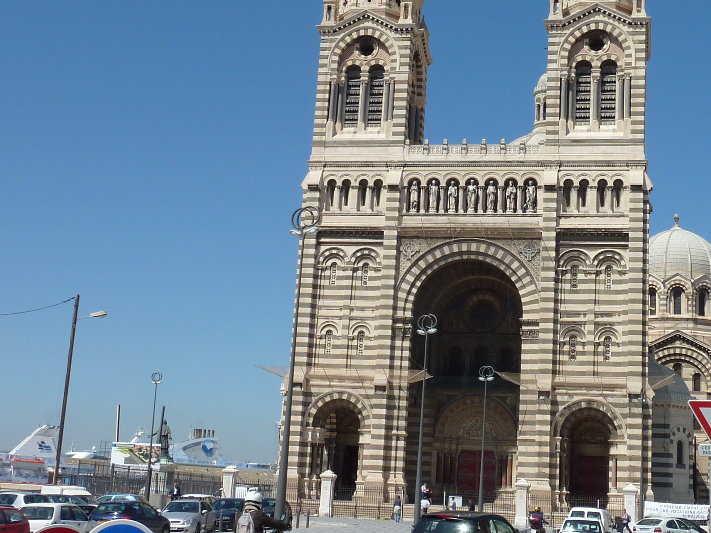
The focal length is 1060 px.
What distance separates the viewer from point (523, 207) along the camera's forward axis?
51.6 metres

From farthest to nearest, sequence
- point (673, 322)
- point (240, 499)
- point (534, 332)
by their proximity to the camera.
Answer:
point (673, 322) → point (534, 332) → point (240, 499)

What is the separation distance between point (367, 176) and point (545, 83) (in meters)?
13.5

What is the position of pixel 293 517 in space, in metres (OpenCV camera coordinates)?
(-2.17, 8.88, 38.07)

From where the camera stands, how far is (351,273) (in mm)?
52464

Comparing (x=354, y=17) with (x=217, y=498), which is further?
(x=354, y=17)

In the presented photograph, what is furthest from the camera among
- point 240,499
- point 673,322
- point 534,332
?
point 673,322

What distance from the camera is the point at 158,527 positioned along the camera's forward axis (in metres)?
33.3

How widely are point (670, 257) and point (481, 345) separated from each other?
24.6m

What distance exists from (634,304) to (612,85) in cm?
1131

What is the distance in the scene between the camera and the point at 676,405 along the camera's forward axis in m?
59.8

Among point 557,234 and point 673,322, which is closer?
point 557,234

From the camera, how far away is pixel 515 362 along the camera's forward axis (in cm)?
5593

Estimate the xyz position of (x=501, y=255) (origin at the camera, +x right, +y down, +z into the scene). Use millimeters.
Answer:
(7117, -561, 51355)

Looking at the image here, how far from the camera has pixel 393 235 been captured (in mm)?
51813

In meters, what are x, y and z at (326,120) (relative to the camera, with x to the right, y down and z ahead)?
(-1.45, -7.50, 54.44)

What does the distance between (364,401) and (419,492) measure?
8.56 m

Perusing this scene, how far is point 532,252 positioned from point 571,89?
28.4 feet

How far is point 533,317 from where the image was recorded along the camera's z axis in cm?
5023

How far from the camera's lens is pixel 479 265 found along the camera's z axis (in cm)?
5427

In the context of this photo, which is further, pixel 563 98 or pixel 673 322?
pixel 673 322

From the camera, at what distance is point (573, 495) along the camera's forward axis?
52.0 meters

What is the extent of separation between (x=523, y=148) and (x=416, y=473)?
55.1ft
